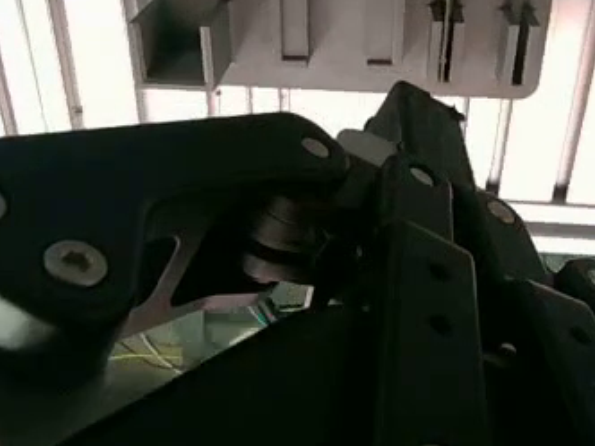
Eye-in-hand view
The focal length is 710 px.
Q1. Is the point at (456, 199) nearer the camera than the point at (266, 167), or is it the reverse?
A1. point at (266, 167)

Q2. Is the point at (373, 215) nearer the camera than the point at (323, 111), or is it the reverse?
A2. point at (373, 215)

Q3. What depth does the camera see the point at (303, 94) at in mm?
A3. 384

